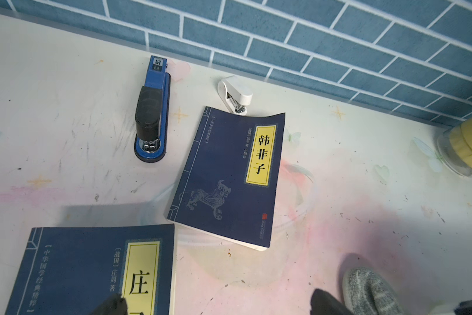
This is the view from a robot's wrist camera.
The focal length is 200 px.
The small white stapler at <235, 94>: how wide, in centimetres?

That'd be about 4.5 cm.

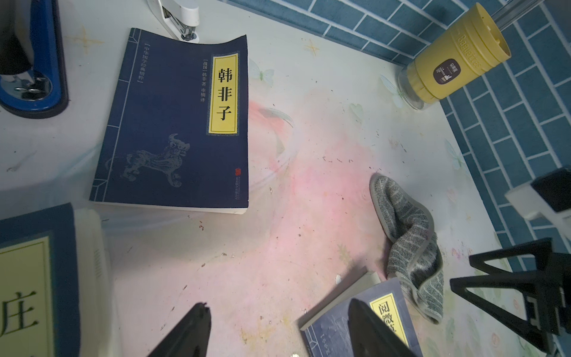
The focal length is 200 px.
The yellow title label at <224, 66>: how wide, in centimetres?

That'd be about 3.0 cm.

